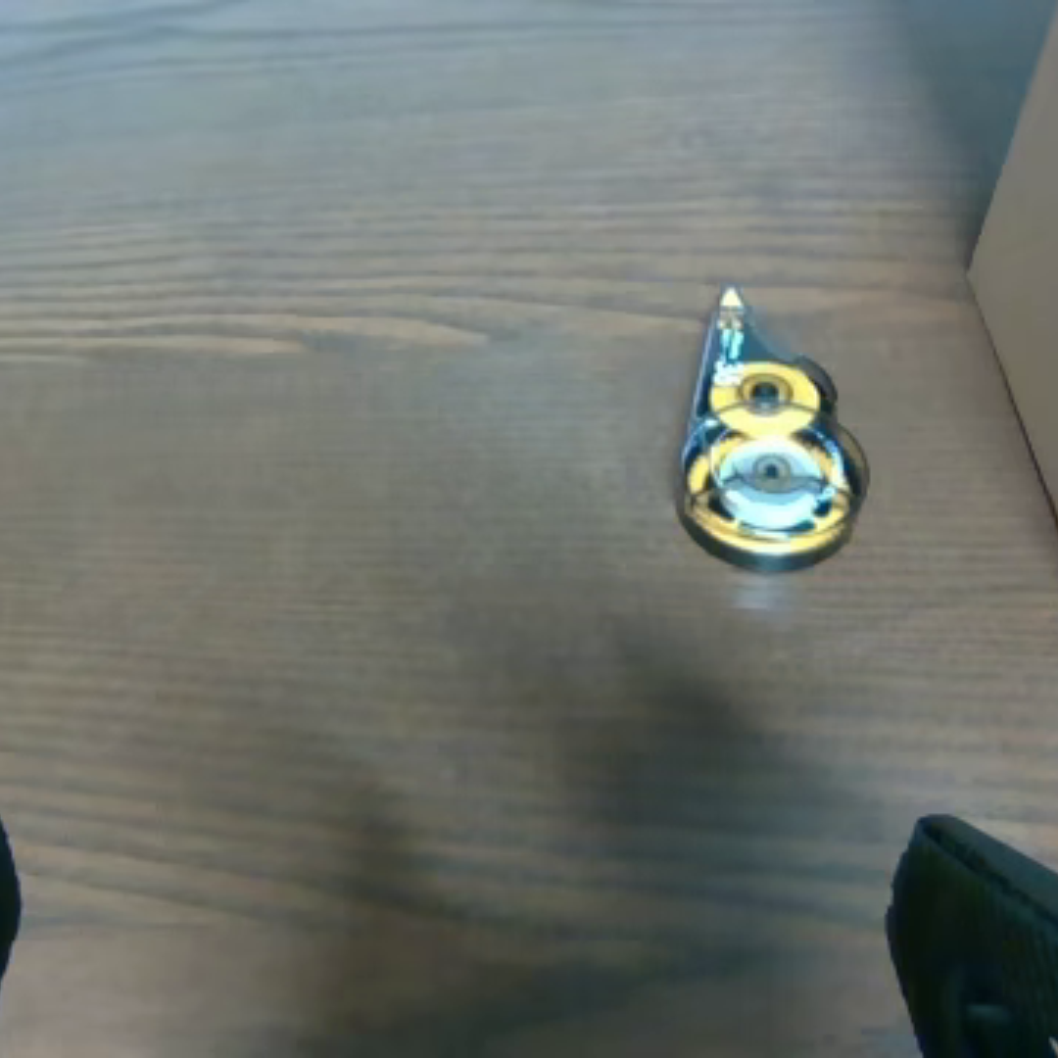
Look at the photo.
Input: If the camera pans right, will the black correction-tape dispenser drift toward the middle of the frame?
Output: Yes
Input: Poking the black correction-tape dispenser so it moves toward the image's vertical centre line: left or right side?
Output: Right
